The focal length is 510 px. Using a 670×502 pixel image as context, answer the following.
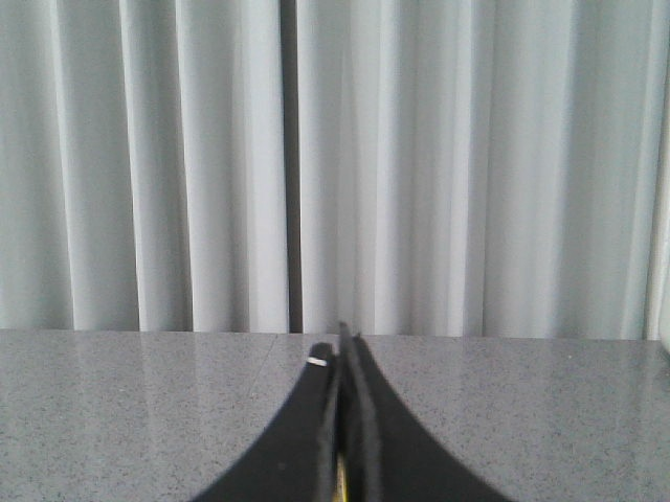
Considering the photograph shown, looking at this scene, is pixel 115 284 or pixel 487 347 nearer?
pixel 487 347

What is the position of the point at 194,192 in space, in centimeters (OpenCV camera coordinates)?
(-20.8, -7.0, 78.2)

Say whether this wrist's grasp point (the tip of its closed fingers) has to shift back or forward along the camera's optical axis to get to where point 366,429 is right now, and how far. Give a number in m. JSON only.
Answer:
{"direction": "back", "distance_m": 0.039}

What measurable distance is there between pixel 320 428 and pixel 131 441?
1.662 feet

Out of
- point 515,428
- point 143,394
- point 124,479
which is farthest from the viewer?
point 143,394

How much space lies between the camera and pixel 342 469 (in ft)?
0.305

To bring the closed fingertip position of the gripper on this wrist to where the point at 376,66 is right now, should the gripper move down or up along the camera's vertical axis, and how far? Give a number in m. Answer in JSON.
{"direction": "up", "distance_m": 0.275}

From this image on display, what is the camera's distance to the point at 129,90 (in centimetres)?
75.1

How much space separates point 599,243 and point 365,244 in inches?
13.60

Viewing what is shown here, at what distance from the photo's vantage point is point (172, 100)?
30.87 inches

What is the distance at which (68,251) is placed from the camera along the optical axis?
0.831m

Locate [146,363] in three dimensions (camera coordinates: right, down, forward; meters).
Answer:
(-0.252, 0.169, 0.702)

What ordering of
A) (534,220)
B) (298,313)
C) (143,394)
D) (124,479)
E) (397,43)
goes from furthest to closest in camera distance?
(298,313), (534,220), (397,43), (143,394), (124,479)

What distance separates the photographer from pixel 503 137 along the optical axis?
2.475 feet

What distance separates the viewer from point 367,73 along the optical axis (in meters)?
0.740

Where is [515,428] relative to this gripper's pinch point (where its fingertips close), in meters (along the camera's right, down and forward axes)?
(0.186, 0.163, 0.417)

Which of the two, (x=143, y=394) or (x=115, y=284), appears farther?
(x=115, y=284)

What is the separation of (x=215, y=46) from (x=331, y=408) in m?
0.760

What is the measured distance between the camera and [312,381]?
93 mm

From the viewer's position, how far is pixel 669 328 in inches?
28.25

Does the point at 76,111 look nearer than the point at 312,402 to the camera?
No

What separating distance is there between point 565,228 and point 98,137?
70.9 centimetres

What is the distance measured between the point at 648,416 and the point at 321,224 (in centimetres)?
47.2

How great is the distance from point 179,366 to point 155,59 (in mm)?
444

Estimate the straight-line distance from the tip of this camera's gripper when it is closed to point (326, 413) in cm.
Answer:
3.4

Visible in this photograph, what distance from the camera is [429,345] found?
0.757m

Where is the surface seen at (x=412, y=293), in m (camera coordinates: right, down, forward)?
(0.127, 0.085, 0.804)
